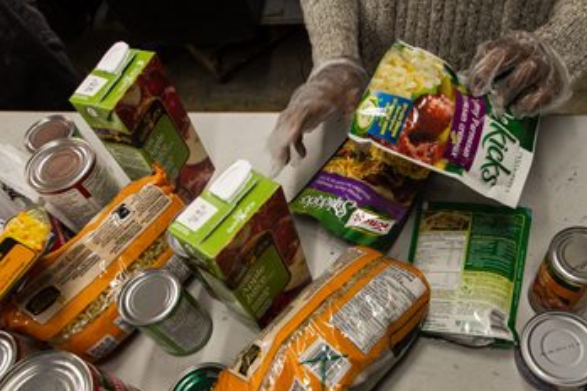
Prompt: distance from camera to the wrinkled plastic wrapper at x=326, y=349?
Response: Approximately 53.9 centimeters.

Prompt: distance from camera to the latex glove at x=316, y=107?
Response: Approximately 68.1 centimeters.

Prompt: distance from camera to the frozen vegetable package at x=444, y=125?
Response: Approximately 60.6 centimeters.

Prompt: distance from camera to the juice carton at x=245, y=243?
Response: Approximately 52.8 centimeters.

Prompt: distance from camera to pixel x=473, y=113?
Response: Approximately 61.9 centimeters.

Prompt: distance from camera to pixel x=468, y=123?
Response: Approximately 61.3 centimeters.

